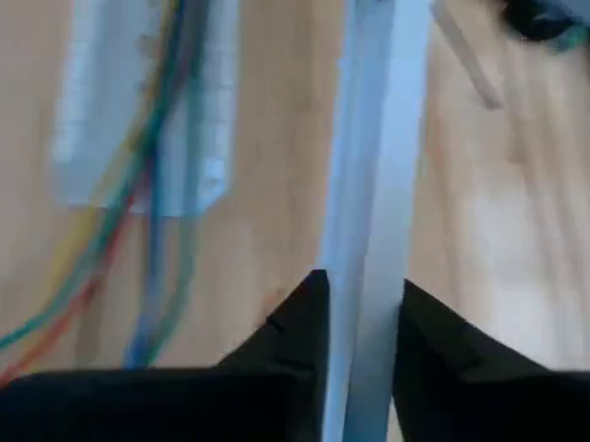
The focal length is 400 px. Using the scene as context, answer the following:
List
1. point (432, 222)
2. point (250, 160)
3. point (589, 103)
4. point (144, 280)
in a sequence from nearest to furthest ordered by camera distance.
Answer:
point (144, 280)
point (250, 160)
point (432, 222)
point (589, 103)

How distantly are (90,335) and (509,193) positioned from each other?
278 mm

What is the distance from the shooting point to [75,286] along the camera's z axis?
0.145 meters

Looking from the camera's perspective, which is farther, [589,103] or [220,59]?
[589,103]

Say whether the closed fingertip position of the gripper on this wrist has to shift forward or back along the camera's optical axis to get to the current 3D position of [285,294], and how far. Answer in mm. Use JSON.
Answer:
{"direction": "forward", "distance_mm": 74}

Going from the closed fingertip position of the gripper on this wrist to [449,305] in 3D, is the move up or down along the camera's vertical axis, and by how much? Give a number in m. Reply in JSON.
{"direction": "down", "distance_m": 0.031}

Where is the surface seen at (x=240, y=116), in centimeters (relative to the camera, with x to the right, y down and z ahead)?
(-2.6, -5.1, 19.6)

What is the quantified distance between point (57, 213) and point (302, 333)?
0.394 feet

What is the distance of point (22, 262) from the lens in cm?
14.0

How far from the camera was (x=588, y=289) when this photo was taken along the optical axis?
0.300m

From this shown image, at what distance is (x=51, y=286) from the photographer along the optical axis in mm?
142

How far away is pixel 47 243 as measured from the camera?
0.145m

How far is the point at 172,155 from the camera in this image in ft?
0.575

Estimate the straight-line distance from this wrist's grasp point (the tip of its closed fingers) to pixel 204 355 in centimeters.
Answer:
8.1

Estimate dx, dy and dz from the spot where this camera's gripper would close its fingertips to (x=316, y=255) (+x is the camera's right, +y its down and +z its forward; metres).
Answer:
(-0.007, -0.002, 0.086)

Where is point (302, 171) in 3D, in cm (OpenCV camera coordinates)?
(0.4, -2.5, 20.4)

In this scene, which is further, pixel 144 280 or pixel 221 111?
pixel 221 111

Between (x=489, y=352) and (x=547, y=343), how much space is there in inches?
9.77

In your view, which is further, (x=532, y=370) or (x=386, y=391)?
(x=386, y=391)

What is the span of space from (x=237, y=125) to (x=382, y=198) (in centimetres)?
13.0

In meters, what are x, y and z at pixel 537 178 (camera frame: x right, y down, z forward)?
(0.197, -0.034, 0.310)

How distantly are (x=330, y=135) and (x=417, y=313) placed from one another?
0.156 meters

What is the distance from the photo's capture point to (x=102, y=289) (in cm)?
14.9

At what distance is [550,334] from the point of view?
0.855 ft

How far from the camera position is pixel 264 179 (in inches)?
7.58

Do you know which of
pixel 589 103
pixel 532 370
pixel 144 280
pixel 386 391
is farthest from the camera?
pixel 589 103

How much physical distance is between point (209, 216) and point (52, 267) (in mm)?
60
